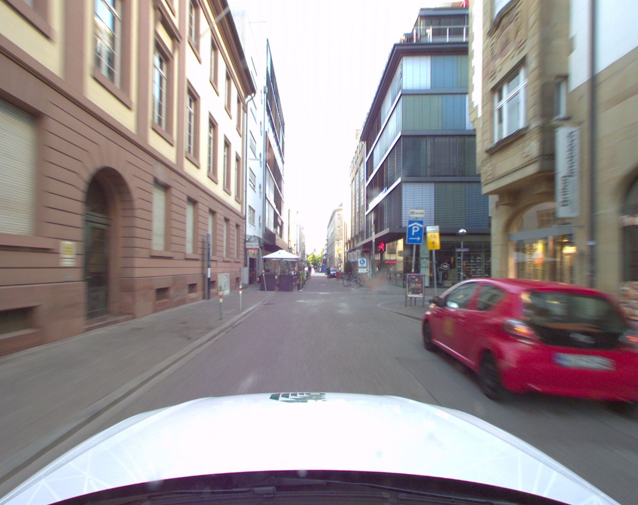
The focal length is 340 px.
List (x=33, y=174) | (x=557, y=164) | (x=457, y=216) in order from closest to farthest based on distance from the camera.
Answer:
(x=33, y=174) → (x=557, y=164) → (x=457, y=216)

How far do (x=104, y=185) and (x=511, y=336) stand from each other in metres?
9.28

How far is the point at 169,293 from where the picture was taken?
10904mm

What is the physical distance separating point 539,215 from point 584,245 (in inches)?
204

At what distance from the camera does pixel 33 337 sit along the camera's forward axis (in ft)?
17.5

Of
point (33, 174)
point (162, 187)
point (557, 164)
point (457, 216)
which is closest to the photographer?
point (33, 174)

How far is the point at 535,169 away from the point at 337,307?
7.43 metres

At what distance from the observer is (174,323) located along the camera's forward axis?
8.31m

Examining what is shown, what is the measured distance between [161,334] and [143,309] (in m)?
2.53

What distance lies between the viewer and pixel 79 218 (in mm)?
6529

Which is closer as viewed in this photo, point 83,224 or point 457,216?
point 83,224

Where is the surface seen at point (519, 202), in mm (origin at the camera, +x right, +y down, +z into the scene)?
(6277, -1551, 11331)

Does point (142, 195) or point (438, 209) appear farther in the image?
point (438, 209)

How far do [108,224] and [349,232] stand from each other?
5545cm

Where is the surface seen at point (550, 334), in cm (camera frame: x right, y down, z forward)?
(253, 90, 392)

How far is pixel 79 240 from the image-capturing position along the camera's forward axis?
21.6ft

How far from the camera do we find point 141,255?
9035 mm

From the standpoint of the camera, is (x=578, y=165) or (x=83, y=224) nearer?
(x=83, y=224)

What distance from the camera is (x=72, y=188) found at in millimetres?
6354

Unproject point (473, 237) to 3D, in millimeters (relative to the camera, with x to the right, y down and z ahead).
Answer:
(10841, -990, 25138)

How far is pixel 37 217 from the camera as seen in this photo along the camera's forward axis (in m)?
5.69

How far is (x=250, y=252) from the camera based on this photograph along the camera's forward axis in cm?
2549

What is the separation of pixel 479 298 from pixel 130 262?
8.08 meters
